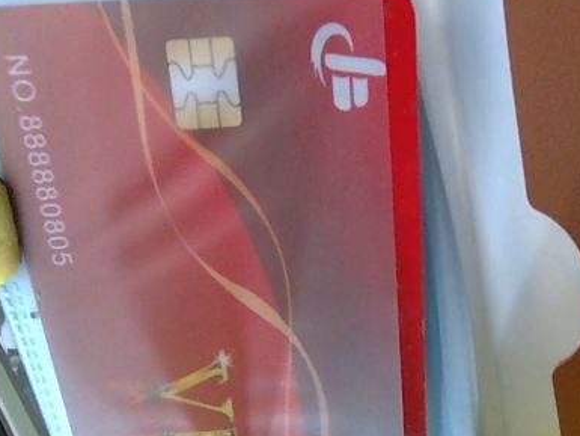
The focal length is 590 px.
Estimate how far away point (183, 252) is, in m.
0.08
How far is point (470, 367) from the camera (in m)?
0.09
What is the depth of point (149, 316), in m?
0.08
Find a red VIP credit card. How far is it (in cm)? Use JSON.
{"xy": [210, 153], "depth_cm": 7.2}
